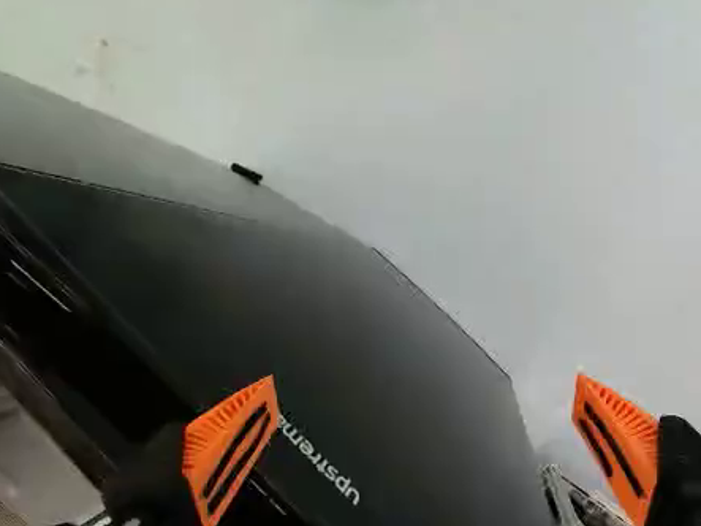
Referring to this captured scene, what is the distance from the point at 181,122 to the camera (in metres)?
1.156

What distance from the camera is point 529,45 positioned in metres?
0.836

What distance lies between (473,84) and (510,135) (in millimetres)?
145

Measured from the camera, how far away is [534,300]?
81.3 cm

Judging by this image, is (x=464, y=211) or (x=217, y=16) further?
(x=217, y=16)

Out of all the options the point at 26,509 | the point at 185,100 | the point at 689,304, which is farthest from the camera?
the point at 185,100

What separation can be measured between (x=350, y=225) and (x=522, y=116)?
0.478m

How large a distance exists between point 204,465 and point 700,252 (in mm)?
986

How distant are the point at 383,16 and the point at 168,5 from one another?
1.973 feet

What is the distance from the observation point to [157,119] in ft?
3.886

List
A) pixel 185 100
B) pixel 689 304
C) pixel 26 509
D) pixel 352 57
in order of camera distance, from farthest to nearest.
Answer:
pixel 185 100
pixel 352 57
pixel 689 304
pixel 26 509

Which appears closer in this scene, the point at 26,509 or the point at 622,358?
the point at 26,509

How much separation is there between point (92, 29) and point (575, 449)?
1709mm

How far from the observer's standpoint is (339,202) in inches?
38.91

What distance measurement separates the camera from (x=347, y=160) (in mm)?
981

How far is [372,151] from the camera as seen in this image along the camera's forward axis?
0.959m

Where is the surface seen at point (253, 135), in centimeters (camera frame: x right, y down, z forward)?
(-23.6, -32.1, 107.6)

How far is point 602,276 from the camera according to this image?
0.764m

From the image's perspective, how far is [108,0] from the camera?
49.05 inches

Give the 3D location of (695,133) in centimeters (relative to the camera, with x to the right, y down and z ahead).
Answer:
(73.2, -28.3, 70.8)

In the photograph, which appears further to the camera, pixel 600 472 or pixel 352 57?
pixel 352 57

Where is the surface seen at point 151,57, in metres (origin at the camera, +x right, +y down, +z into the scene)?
(-0.521, -0.543, 1.191)
